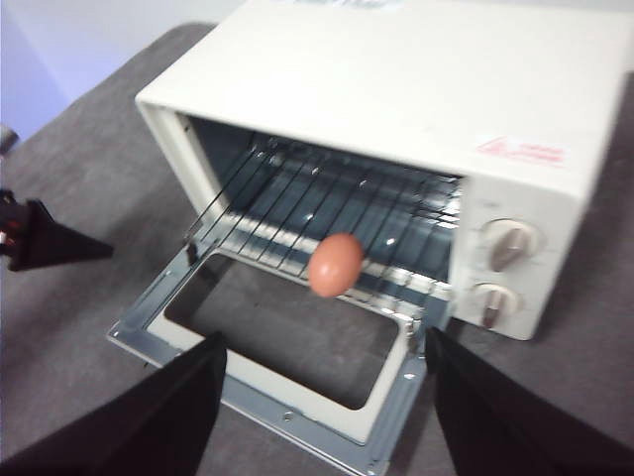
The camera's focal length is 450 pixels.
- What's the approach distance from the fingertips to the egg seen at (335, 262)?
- about 24.5cm
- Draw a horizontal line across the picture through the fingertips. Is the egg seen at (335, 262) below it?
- nope
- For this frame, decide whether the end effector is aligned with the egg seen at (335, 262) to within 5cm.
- nope
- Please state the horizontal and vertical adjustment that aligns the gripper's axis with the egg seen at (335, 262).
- 0.9cm to the right, 8.7cm down
